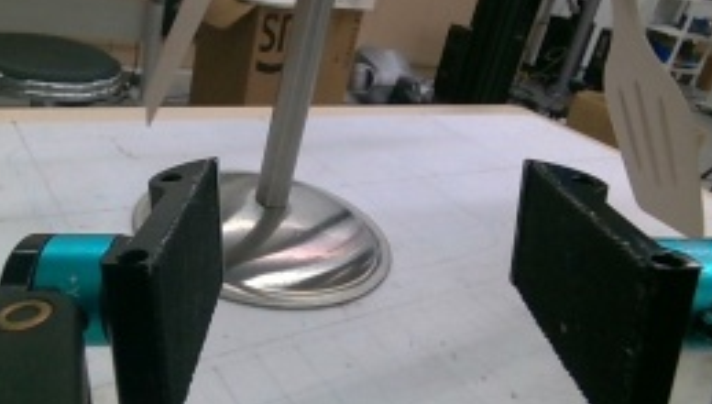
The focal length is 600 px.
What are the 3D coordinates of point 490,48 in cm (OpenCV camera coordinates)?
(34.1, -39.4, 153.5)

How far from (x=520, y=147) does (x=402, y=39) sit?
280.2cm

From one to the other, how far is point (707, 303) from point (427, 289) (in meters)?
0.26

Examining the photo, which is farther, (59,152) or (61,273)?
(59,152)

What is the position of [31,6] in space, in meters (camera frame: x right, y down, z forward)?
(-0.952, -0.573, 1.660)

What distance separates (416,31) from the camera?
3320 millimetres

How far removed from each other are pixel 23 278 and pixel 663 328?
0.239ft

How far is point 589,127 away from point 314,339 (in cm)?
223.8

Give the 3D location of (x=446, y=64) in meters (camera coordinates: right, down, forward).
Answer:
(0.458, -0.705, 3.068)

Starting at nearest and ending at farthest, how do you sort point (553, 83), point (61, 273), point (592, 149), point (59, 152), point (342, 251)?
point (61, 273) < point (342, 251) < point (59, 152) < point (592, 149) < point (553, 83)

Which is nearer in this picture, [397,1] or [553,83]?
[397,1]

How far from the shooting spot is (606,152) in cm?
70.0

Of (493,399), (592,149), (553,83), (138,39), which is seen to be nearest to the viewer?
(493,399)

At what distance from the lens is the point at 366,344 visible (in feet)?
0.92

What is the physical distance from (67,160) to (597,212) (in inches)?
14.14

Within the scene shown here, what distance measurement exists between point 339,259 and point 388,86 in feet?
7.61

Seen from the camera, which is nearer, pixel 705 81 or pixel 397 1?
pixel 397 1

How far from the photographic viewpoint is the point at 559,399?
0.28 meters

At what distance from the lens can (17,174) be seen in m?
0.34

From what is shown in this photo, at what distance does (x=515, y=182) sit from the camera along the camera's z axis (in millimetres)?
528

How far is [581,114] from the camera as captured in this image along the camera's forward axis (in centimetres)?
232.6

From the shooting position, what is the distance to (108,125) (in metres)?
0.43

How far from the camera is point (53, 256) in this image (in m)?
0.07
